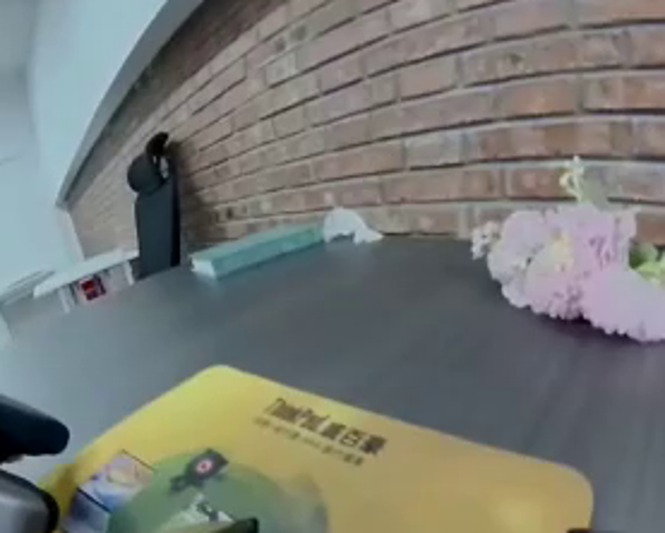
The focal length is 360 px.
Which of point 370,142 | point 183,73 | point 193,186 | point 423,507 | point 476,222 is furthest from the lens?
point 193,186

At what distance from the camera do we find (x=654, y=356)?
0.562 ft

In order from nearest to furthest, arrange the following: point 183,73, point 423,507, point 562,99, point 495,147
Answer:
point 423,507 < point 562,99 < point 495,147 < point 183,73

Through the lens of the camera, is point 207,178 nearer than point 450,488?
No

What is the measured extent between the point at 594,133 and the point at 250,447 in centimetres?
53.1

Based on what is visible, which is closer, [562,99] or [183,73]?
[562,99]

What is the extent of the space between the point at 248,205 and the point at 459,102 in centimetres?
67.6

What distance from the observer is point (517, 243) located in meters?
0.28

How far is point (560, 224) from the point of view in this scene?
0.805 ft

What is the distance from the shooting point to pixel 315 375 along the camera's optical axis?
25.0 centimetres

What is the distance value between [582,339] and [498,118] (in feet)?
1.33

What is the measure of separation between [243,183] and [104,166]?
1.60 m

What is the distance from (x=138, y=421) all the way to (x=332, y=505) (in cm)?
17.9

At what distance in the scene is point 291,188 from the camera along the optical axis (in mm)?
895

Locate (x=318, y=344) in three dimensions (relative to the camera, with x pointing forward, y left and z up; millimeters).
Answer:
(298, 13, -64)

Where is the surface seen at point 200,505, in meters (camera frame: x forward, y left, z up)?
(0.150, 0.069, -0.110)

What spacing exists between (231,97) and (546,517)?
3.590 feet

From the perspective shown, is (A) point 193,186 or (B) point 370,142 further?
(A) point 193,186

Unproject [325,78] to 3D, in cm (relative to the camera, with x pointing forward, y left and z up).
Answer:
(72.7, 2.3, 38.0)

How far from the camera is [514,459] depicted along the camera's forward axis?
0.13 m

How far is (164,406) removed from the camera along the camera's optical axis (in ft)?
0.83

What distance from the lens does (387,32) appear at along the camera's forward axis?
59.8cm

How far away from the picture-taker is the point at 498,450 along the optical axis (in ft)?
0.46
